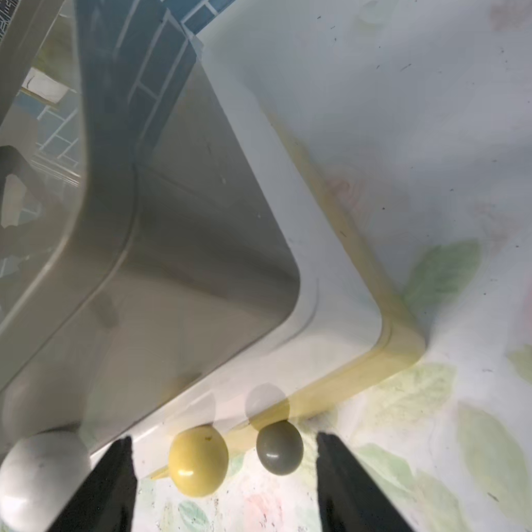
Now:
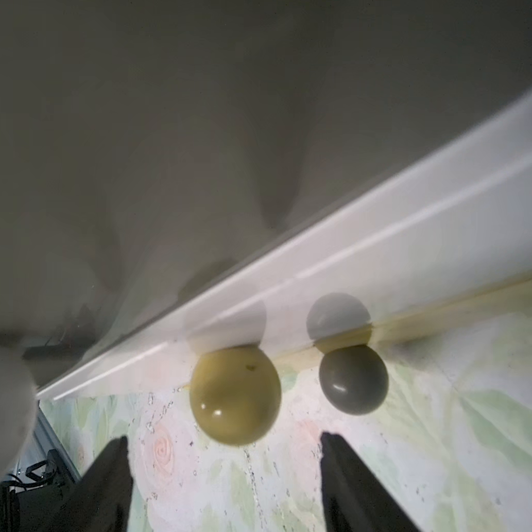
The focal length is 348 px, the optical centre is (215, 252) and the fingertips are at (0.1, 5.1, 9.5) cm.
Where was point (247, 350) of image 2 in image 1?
[205, 428]
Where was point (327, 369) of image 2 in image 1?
[261, 442]
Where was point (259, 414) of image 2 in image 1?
[214, 468]
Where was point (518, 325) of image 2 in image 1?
[377, 395]
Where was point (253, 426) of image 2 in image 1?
[211, 478]
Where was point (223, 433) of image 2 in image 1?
[193, 488]
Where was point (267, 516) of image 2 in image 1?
out of view
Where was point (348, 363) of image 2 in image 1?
[275, 436]
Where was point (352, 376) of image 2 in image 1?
[278, 445]
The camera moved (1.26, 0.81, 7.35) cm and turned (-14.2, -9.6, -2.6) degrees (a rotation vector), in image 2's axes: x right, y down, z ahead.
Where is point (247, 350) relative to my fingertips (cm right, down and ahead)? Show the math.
Same point in image 1: (205, 428)
Lens distortion: small, but non-square pixels can throw off triangulation
Depth ≈ 11.7 cm
Right of the camera ≈ 1.1 cm
Down from the camera ≈ 3.1 cm
From the fingertips = (right, down, depth) − fingertips = (1.1, 3.1, 11.7) − (0.1, 5.1, 9.5) = (1.0, -2.0, 2.2) cm
Between the fingers? no
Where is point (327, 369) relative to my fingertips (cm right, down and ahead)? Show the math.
Same point in image 1: (261, 442)
Lens distortion: small, but non-square pixels can throw off triangulation
Depth ≈ 15.2 cm
Right of the camera ≈ 4.9 cm
Down from the camera ≈ 4.8 cm
From the fingertips = (right, down, depth) − fingertips = (4.9, 4.8, 15.2) − (0.1, 5.1, 9.5) = (4.8, -0.3, 5.7) cm
Between the fingers? no
